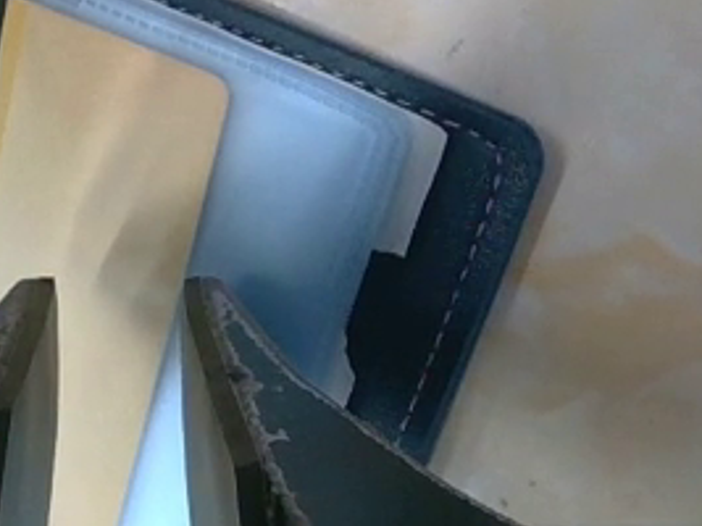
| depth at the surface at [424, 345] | 5.5 in |
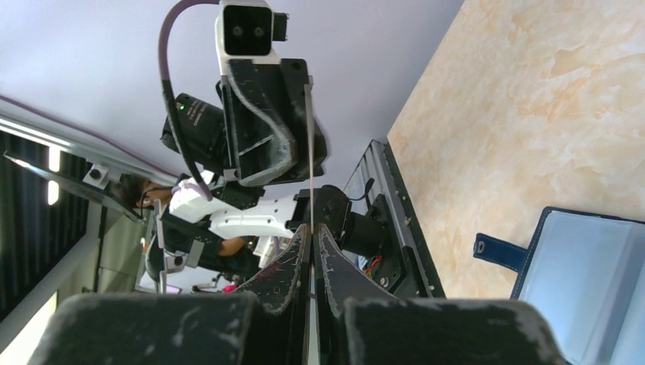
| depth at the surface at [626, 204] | 8.5 in |
